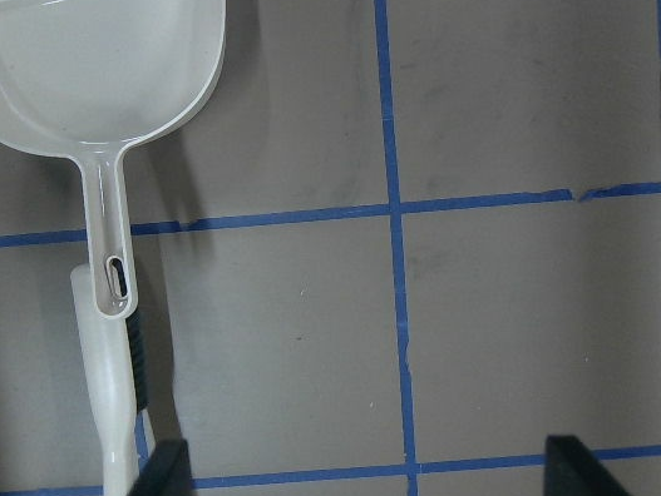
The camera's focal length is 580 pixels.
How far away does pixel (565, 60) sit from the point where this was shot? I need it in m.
0.491 metres
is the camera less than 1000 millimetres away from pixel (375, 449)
yes
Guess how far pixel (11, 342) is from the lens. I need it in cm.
51.7 centimetres
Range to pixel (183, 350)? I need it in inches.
20.4 inches
